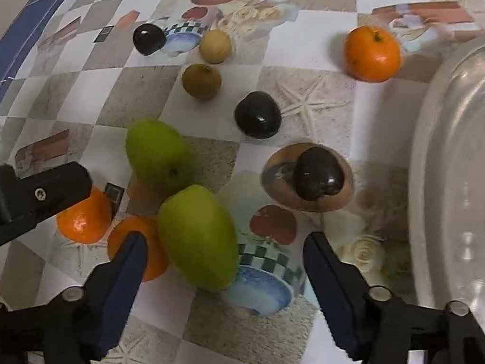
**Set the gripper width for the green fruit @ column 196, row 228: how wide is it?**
It measures about 0.035 m.

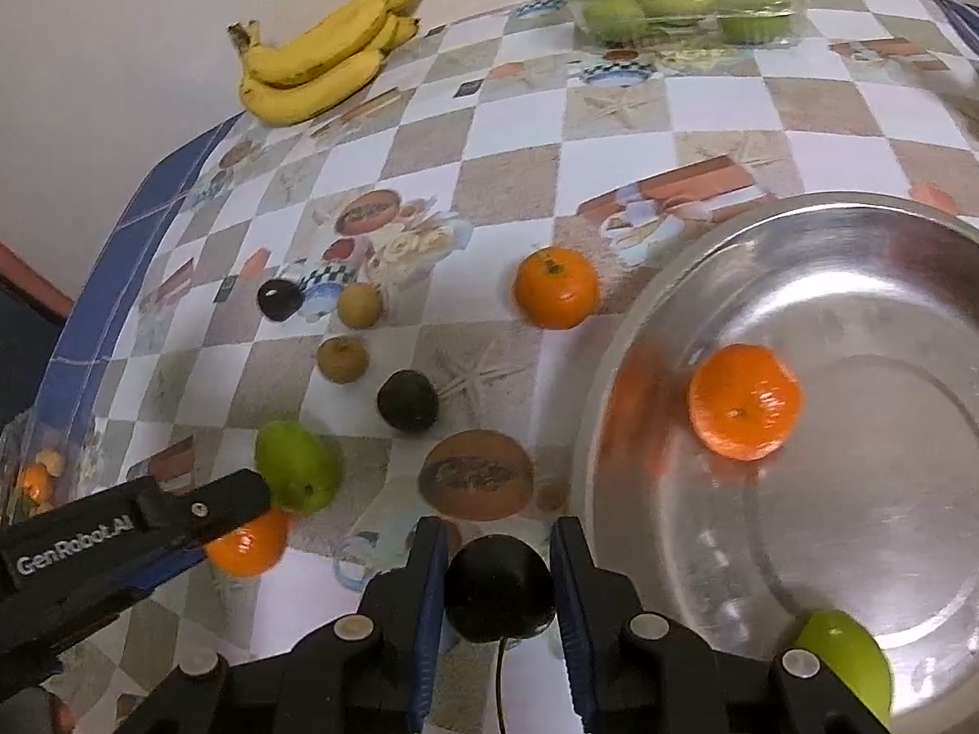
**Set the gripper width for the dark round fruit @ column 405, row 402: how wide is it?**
It measures about 0.028 m.

